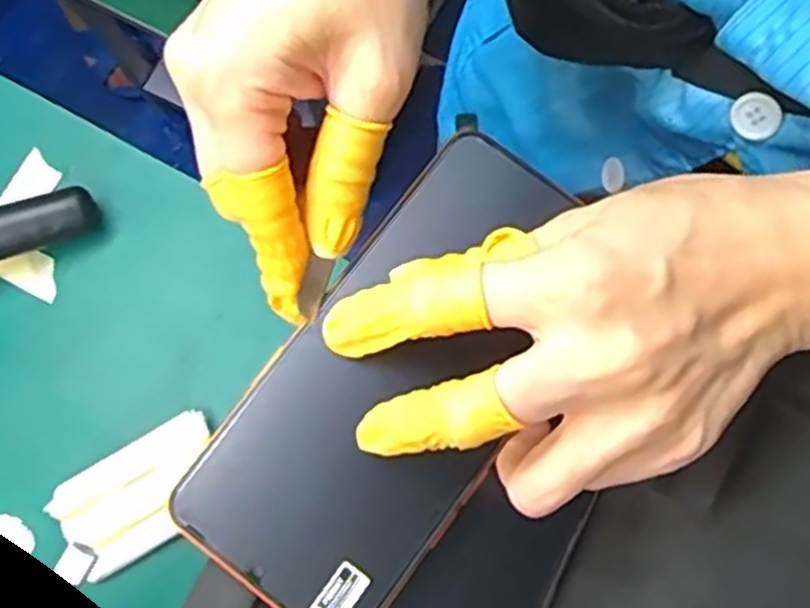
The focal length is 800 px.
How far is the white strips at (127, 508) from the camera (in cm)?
43.5
